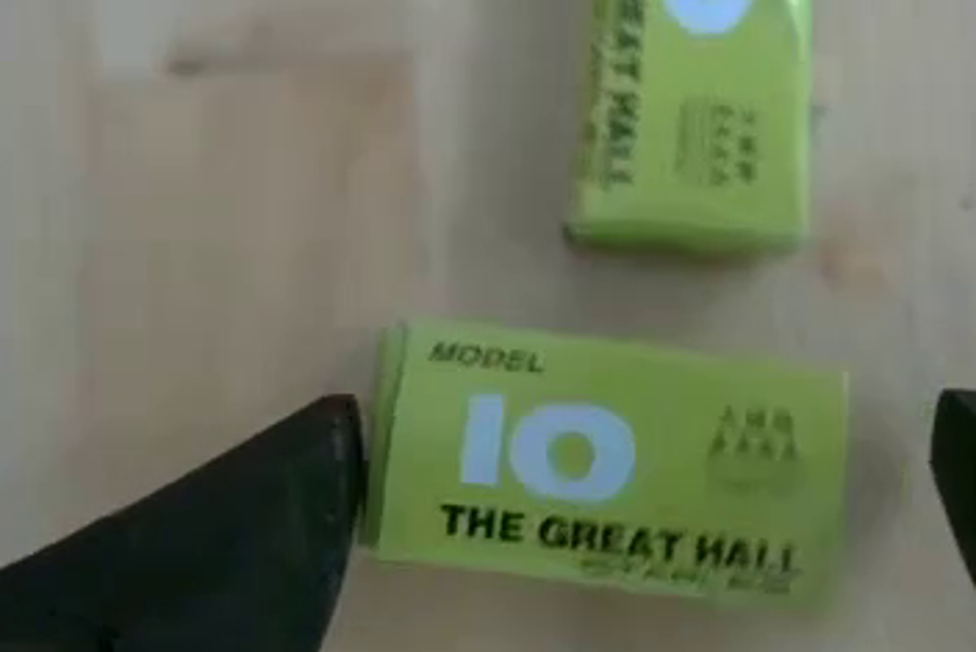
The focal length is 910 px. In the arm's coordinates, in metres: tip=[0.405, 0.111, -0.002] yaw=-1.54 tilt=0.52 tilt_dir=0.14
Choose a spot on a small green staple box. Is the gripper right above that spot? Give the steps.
Small green staple box: at (600, 461)
Going straight down, the gripper lands at: (675, 447)
Offset right in the picture ≈ -0.009 m
Offset up in the picture ≈ -0.002 m
Picture right, in the arm's axes = (cos(yaw), sin(yaw)) = (cos(-1.54), sin(-1.54)) = (0.031, -1.000)
Picture up, in the arm's axes = (-sin(yaw), cos(yaw)) = (1.000, 0.031)
Move = offset right · picture right + offset up · picture up = -0.009 · (0.031, -1.000) + (-0.002) · (1.000, 0.031) = (-0.002, 0.009) m
New position = tip + move = (0.405, 0.111) + (-0.002, 0.009) = (0.403, 0.120) m
Length of the move = √((-0.002)² + 0.009²) = 0.009 m
Lined up (within 0.02 m)? 0.009 < 0.02, so yes
